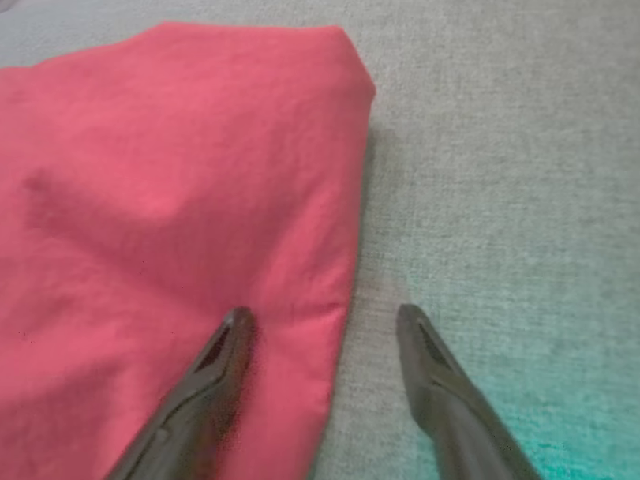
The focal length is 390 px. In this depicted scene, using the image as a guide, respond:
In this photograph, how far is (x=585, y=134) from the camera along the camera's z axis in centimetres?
11.6

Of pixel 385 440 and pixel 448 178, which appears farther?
pixel 448 178

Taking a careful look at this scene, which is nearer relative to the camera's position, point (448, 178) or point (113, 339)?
point (113, 339)

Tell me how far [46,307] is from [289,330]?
58 mm

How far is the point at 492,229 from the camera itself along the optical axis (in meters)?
0.105

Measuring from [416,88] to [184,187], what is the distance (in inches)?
3.53

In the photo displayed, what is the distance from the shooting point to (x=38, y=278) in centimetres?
9.3

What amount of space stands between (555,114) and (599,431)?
9.2 cm

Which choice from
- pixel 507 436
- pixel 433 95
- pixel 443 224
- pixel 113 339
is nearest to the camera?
pixel 507 436

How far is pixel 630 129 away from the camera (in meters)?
0.114

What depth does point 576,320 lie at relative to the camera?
0.289 ft

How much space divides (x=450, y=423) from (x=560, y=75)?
0.394 feet

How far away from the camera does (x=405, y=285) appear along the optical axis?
0.102 m

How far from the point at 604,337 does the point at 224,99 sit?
11.0 cm

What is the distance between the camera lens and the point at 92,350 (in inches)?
3.35

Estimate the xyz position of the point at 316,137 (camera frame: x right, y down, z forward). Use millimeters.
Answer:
(-1, -27, 107)

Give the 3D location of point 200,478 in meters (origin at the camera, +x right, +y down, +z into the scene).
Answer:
(-0.023, 0.046, 0.069)

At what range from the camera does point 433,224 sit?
4.33 inches

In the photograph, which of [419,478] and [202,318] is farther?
[202,318]

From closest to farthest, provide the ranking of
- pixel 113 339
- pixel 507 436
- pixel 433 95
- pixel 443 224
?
1. pixel 507 436
2. pixel 113 339
3. pixel 443 224
4. pixel 433 95

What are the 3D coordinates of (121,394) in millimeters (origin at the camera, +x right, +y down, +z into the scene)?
(-44, 34, 82)

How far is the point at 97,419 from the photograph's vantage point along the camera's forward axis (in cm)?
8.1

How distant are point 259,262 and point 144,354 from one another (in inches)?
1.38
